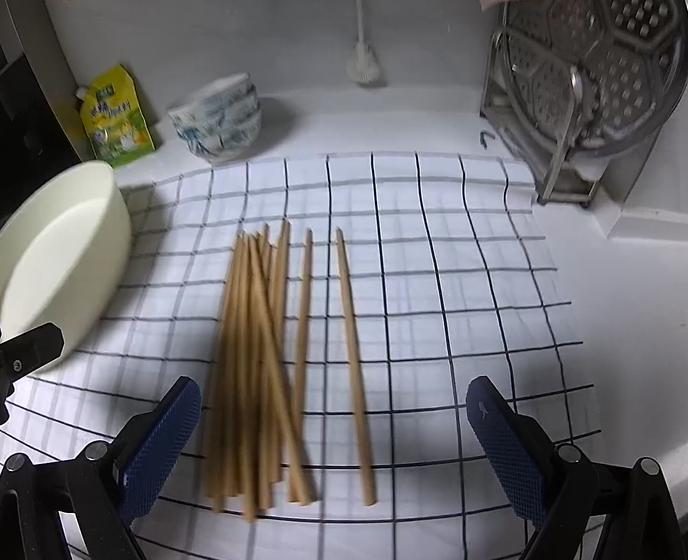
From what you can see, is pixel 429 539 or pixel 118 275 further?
pixel 118 275

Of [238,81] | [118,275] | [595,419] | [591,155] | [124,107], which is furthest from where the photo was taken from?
[124,107]

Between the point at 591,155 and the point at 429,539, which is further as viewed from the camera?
the point at 591,155

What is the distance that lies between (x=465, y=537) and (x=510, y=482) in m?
0.146

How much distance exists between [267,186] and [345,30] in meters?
0.259

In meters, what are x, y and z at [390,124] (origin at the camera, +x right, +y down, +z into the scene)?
(0.067, -0.222, 0.435)

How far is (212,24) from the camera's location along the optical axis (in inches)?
13.28

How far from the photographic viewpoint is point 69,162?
0.397 m

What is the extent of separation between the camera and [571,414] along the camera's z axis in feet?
0.636

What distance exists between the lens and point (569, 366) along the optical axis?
0.711 feet

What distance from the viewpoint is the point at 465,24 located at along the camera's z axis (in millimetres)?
343

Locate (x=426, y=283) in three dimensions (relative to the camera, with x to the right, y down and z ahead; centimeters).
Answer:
(6.9, 0.3, 27.3)

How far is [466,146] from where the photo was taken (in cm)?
40.0

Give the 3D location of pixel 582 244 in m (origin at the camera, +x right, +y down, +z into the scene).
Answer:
(0.258, -0.041, 0.290)

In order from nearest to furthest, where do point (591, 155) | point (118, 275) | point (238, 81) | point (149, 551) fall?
1. point (149, 551)
2. point (591, 155)
3. point (118, 275)
4. point (238, 81)

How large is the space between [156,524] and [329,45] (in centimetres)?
56.8

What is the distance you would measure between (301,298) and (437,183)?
0.182m

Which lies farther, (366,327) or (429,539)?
(366,327)

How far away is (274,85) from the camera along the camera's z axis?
1.410 ft

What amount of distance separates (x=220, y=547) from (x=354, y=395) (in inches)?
5.87

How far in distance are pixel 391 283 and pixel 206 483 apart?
21.5cm

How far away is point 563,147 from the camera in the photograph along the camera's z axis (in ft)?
0.866

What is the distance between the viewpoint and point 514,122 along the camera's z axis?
400 millimetres
